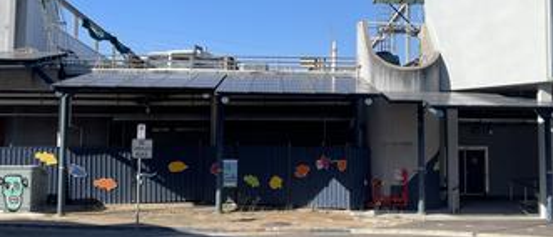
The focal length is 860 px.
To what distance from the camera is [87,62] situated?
107 ft

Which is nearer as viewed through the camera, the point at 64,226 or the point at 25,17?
the point at 64,226

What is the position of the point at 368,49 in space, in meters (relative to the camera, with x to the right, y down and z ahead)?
(3.22, -2.42, 29.76)

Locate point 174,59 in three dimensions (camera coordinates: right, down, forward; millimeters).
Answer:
(-4031, -2371, 34569)

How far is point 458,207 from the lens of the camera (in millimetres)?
28139

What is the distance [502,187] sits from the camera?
36.6m

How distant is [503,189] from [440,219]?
11832 mm

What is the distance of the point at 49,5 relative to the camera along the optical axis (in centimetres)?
3699

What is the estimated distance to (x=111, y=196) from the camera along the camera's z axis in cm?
3020

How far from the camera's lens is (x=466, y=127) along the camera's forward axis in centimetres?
3642

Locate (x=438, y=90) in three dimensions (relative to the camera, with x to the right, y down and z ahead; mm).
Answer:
(5368, -907, 28036)

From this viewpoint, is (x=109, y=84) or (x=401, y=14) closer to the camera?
(x=109, y=84)

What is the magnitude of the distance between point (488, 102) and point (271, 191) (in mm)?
8222

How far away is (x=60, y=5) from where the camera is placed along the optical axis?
39.0 metres

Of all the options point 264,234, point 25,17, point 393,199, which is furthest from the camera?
point 25,17

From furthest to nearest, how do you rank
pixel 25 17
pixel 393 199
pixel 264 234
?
pixel 25 17 > pixel 393 199 > pixel 264 234

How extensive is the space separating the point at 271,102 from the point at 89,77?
6677mm

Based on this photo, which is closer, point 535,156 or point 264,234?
point 264,234

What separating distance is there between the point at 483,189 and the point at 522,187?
1641 mm

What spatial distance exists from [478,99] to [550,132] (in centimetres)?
242

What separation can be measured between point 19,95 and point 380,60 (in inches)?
552

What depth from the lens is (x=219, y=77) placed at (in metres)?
31.0

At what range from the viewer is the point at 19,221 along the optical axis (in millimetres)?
25738
